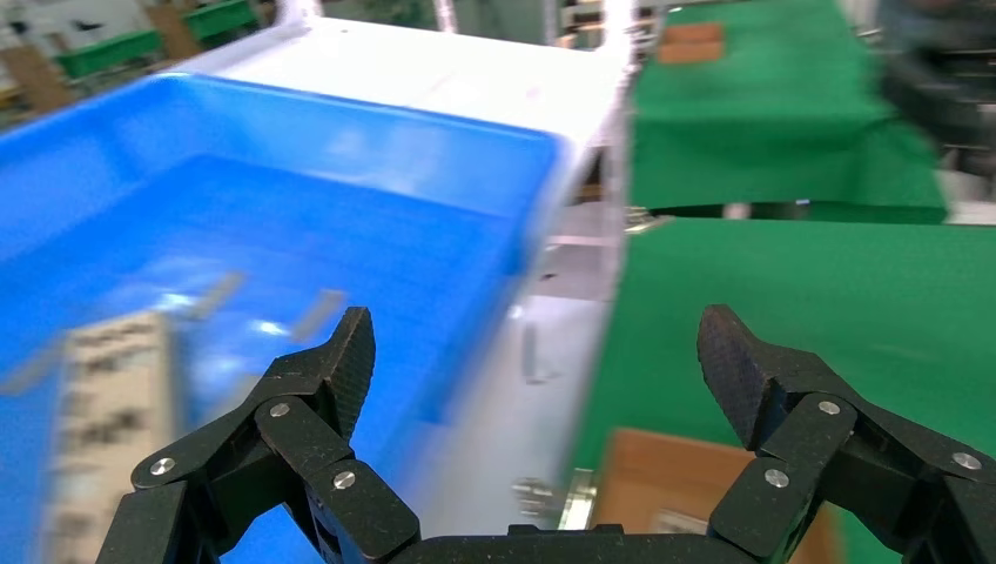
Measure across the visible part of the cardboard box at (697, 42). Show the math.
Actual span ≈ 17.2 cm
Edges: (659, 46), (722, 41)
Apparent span = √((722 - 659)² + (46 - 41)²) = 63 px
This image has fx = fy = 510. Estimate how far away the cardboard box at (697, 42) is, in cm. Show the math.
Depth = focal length × actual span / apparent span = 510 × 17.2 / 63 = 139.2 cm
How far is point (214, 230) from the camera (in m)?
0.371
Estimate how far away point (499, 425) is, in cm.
72.4
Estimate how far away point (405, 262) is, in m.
0.349
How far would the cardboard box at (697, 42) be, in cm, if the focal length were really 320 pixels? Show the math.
Depth = focal length × actual span / apparent span = 320 × 17.2 / 63 = 87.4 cm
